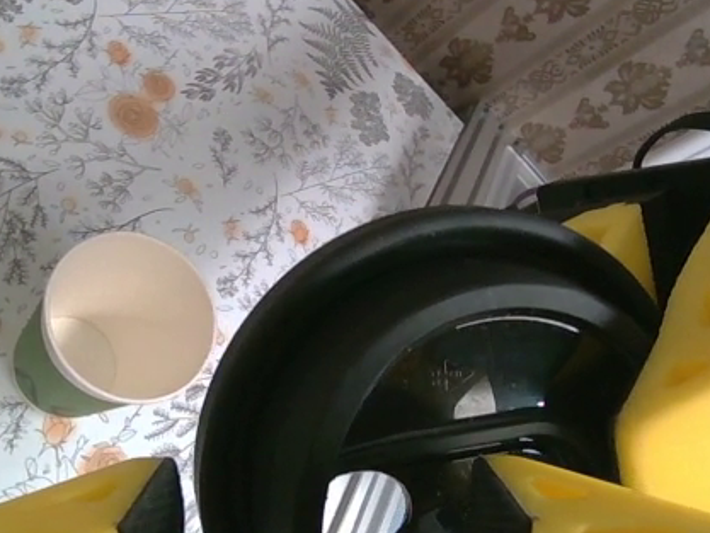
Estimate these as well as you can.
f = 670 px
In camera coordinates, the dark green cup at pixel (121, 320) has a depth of 403 mm.
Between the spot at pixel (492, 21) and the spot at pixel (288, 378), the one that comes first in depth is the spot at pixel (288, 378).
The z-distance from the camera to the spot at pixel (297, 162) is 588 mm.
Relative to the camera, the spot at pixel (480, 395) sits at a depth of 104 mm.
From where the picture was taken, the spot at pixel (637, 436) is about 95 mm away.
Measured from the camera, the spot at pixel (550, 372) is 107 mm away.
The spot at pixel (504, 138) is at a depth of 843 mm.
